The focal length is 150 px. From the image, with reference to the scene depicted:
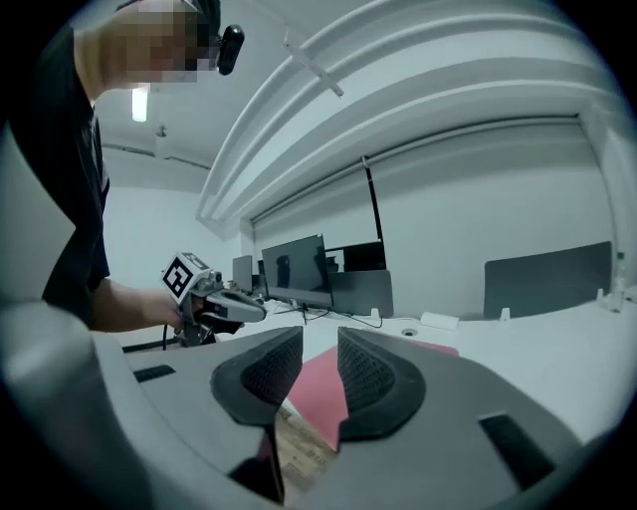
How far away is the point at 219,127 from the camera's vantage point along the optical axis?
1671mm

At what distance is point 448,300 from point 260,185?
76.33 inches

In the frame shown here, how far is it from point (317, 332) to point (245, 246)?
5.784 feet

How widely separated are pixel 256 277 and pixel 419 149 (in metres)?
1.74

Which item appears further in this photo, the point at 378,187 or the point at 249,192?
the point at 249,192

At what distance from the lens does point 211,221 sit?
7.622 ft

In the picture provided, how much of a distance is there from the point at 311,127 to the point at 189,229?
2454 mm

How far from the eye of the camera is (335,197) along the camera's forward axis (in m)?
1.18

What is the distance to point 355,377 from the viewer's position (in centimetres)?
8.3

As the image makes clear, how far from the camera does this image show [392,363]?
6.0 cm

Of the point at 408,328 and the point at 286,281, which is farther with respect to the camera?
the point at 286,281

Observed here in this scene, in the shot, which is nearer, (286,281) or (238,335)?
(238,335)

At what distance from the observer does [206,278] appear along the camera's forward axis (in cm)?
24.4

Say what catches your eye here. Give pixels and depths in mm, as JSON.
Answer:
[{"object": "mat", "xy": [318, 382], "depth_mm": 345}]

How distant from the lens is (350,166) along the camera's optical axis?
3.398 feet

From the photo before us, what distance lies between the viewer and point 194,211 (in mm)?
2104

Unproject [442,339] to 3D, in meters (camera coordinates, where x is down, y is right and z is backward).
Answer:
(0.311, 0.442, -0.415)

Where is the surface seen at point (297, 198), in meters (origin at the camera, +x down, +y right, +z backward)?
(-0.559, -0.241, -1.465)
